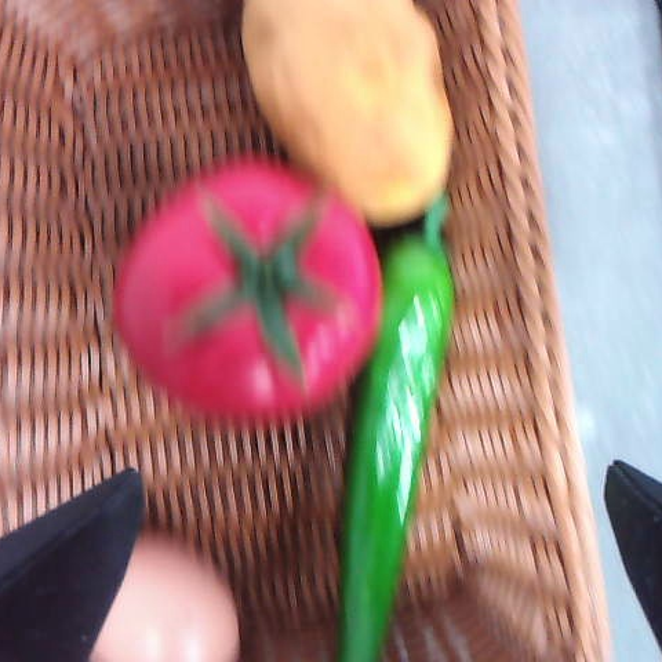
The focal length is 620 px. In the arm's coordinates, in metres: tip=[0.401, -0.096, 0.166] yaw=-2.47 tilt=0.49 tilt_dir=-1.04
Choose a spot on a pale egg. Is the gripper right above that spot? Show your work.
Pale egg: pixel (167, 607)
Where the gripper would land: (359, 449)
Error right in the image ~ -0.064 m
Error up in the image ~ -0.049 m
Image right, in the arm's axes = (cos(yaw), sin(yaw)) = (cos(-2.47), sin(-2.47)) = (-0.783, -0.622)
Image up, in the arm's axes = (-sin(yaw), cos(yaw)) = (0.622, -0.783)
Move = error right * image right + error up * image up = -0.064 * (-0.783, -0.622) + (-0.049) * (0.622, -0.783) = (0.020, 0.078) m
New position = tip + move = (0.401, -0.096) + (0.020, 0.078) = (0.421, -0.018) m
Length of the move = sqrt(0.020**2 + 0.078**2) = 0.081 m
Lined up (within 0.02 m)? 0.081 >= 0.02, so no
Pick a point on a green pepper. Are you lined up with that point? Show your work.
Green pepper: pixel (395, 414)
Where the gripper would land: (359, 449)
Error right in the image ~ 0.012 m
Error up in the image ~ 0.013 m
Image right, in the arm's axes = (cos(yaw), sin(yaw)) = (cos(-2.47), sin(-2.47)) = (-0.783, -0.622)
Image up, in the arm's axes = (-sin(yaw), cos(yaw)) = (0.622, -0.783)
Move = error right * image right + error up * image up = 0.012 * (-0.783, -0.622) + 0.013 * (0.622, -0.783) = (-0.001, -0.018) m
New position = tip + move = (0.401, -0.096) + (-0.001, -0.018) = (0.400, -0.114) m
Length of the move = sqrt((-0.001)**2 + (-0.018)**2) = 0.018 m
Lined up (within 0.02 m)? 0.018 < 0.02, so yes
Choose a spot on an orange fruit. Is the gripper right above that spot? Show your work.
Orange fruit: pixel (346, 98)
Where the gripper would land: (359, 449)
Error right in the image ~ -0.005 m
Error up in the image ~ 0.113 m
Image right, in the arm's axes = (cos(yaw), sin(yaw)) = (cos(-2.47), sin(-2.47)) = (-0.783, -0.622)
Image up, in the arm's axes = (-sin(yaw), cos(yaw)) = (0.622, -0.783)
Move = error right * image right + error up * image up = -0.005 * (-0.783, -0.622) + 0.113 * (0.622, -0.783) = (0.074, -0.085) m
New position = tip + move = (0.401, -0.096) + (0.074, -0.085) = (0.475, -0.181) m
Length of the move = sqrt(0.074**2 + (-0.085)**2) = 0.113 m
Lined up (within 0.02 m)? 0.113 >= 0.02, so no
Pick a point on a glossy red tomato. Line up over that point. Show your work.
Glossy red tomato: pixel (250, 286)
Where the gripper would land: (359, 449)
Error right in the image ~ -0.034 m
Error up in the image ~ 0.051 m
Image right, in the arm's axes = (cos(yaw), sin(yaw)) = (cos(-2.47), sin(-2.47)) = (-0.783, -0.622)
Image up, in the arm's axes = (-sin(yaw), cos(yaw)) = (0.622, -0.783)
Move = error right * image right + error up * image up = -0.034 * (-0.783, -0.622) + 0.051 * (0.622, -0.783) = (0.058, -0.019) m
New position = tip + move = (0.401, -0.096) + (0.058, -0.019) = (0.459, -0.115) m
Length of the move = sqrt(0.058**2 + (-0.019)**2) = 0.061 m
Lined up to begin with (within 0.02 m)? 0.061 >= 0.02, so no
